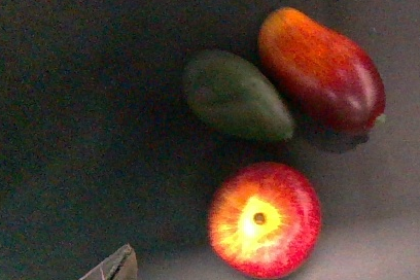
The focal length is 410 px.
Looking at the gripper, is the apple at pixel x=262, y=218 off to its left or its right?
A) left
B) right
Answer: A) left
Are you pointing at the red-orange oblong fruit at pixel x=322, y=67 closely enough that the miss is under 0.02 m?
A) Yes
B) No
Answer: B) No
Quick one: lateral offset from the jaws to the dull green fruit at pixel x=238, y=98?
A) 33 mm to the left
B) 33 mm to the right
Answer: A) 33 mm to the left
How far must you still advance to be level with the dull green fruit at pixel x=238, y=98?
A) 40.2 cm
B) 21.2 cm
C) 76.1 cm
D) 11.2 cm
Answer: B) 21.2 cm
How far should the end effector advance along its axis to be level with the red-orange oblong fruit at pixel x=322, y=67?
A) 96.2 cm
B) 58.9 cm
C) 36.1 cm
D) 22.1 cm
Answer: D) 22.1 cm
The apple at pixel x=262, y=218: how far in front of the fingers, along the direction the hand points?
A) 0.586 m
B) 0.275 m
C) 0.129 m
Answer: C) 0.129 m
